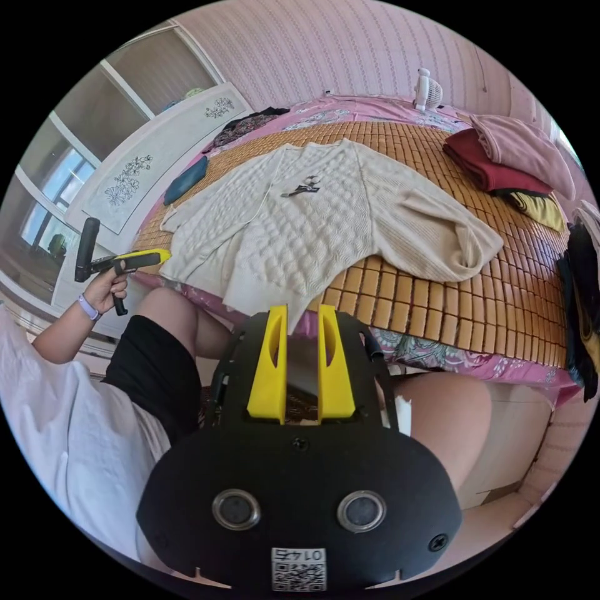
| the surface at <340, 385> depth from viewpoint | 66 millimetres |
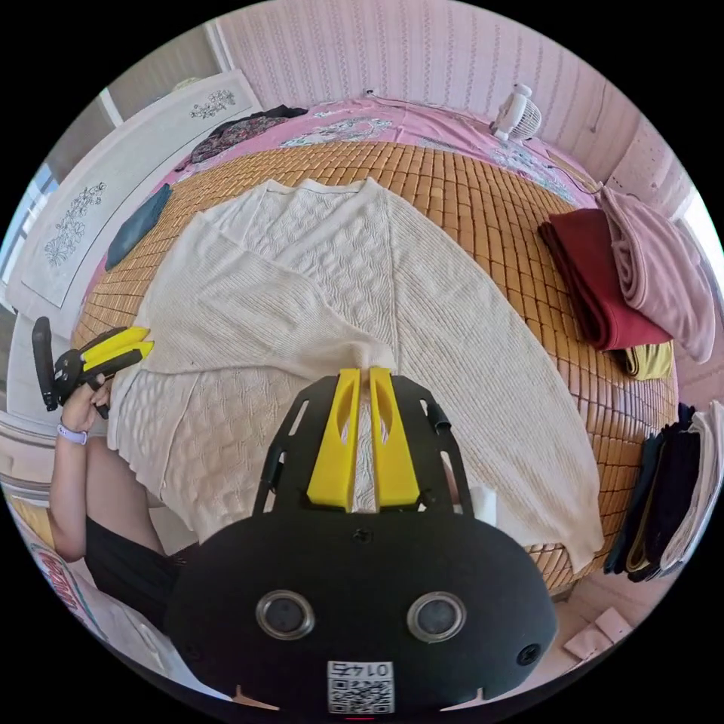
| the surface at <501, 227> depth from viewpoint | 244 millimetres |
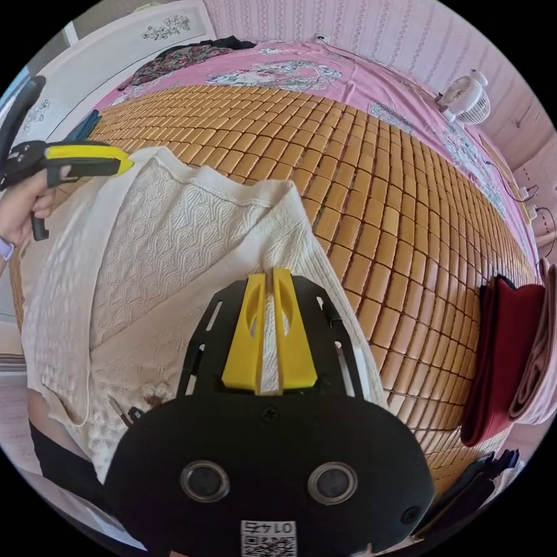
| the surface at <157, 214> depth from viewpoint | 165 millimetres |
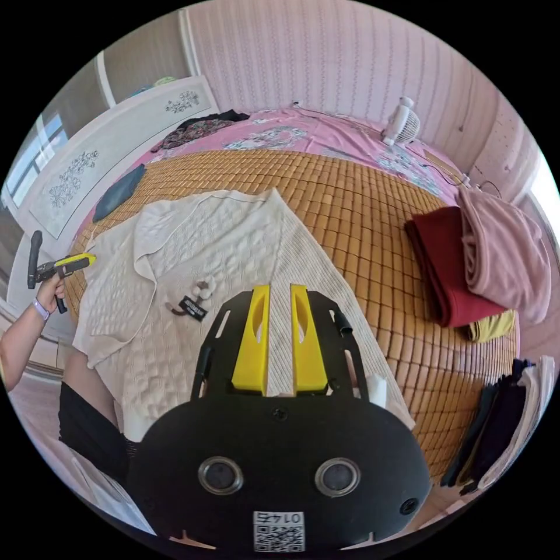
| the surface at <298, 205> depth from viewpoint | 327 millimetres |
